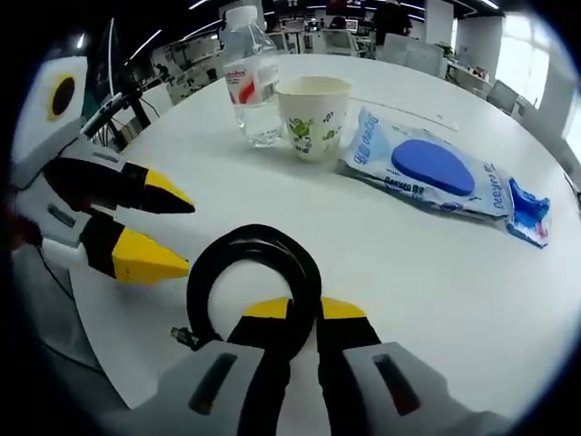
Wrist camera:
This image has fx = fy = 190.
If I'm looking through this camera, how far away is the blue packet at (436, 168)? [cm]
about 16.9 cm
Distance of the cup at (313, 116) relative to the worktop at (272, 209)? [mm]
about 91 mm
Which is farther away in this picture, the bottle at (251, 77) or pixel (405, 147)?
pixel (405, 147)
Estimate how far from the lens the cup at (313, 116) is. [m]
about 0.153 m
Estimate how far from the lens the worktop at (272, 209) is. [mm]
about 171 mm
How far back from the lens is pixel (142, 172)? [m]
about 0.107 m
